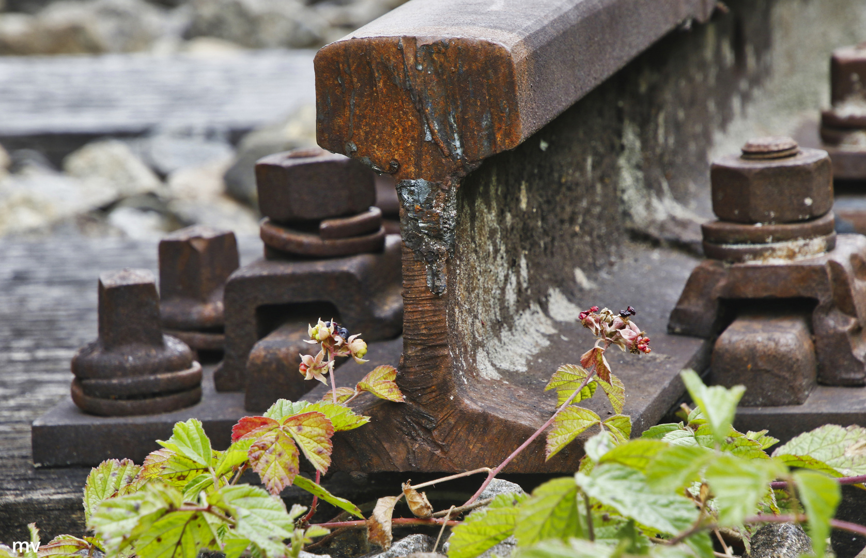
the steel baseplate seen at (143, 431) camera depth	50.6 centimetres.
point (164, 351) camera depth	52.0 centimetres.
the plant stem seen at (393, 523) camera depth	41.3 centimetres.
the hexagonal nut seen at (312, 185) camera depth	53.4 centimetres.
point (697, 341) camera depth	51.0 centimetres.
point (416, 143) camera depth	42.1 centimetres.
